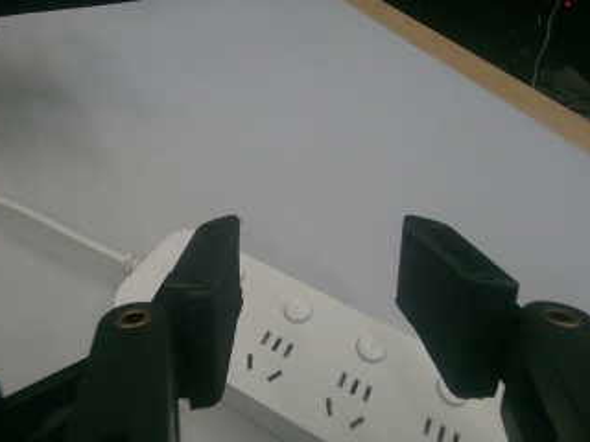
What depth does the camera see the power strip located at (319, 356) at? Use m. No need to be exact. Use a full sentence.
In this image, the depth of the power strip located at (319, 356) is roughly 0.20 metres.
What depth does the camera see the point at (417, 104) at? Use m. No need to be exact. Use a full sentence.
In this image, the depth of the point at (417, 104) is roughly 0.42 metres.
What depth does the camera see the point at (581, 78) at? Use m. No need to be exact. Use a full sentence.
In this image, the depth of the point at (581, 78) is roughly 1.80 metres.
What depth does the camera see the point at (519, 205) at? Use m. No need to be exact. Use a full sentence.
In this image, the depth of the point at (519, 205) is roughly 0.34 metres.
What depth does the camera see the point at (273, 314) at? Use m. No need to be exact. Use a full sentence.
In this image, the depth of the point at (273, 314) is roughly 0.21 metres.
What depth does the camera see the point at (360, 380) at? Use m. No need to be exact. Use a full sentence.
In this image, the depth of the point at (360, 380) is roughly 0.19 metres.
